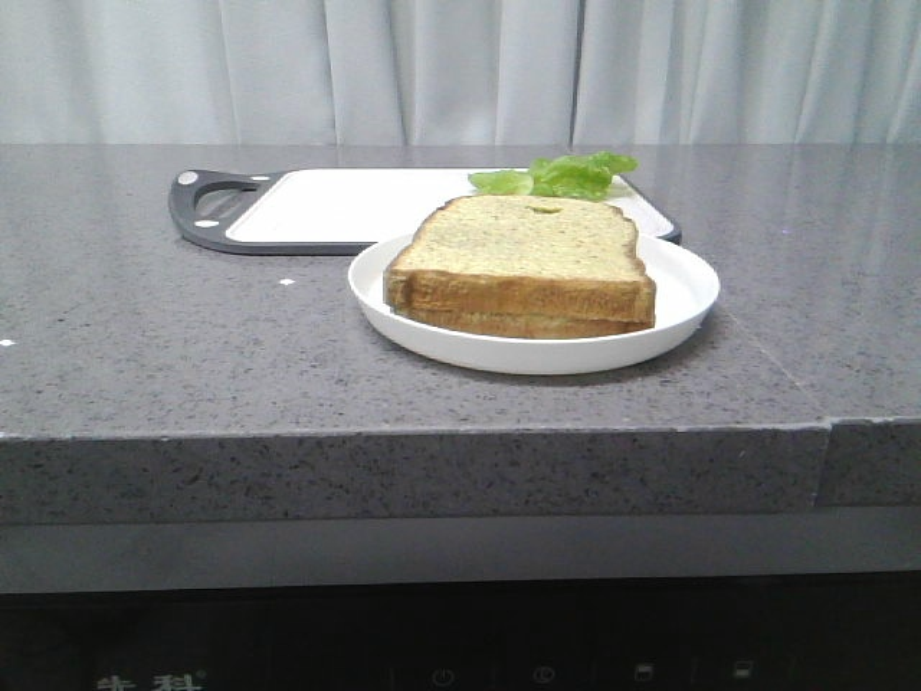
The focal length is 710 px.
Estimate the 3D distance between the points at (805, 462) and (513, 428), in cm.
11.3
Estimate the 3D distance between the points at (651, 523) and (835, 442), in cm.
8.1
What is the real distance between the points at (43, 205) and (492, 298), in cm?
78.5
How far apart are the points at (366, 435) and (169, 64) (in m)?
0.738
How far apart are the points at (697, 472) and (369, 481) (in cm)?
12.5
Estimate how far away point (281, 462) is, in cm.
26.4
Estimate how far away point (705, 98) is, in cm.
83.0
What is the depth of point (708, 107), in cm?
83.3
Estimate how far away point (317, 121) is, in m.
0.833
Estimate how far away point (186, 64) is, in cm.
82.5
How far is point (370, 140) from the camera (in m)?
0.842
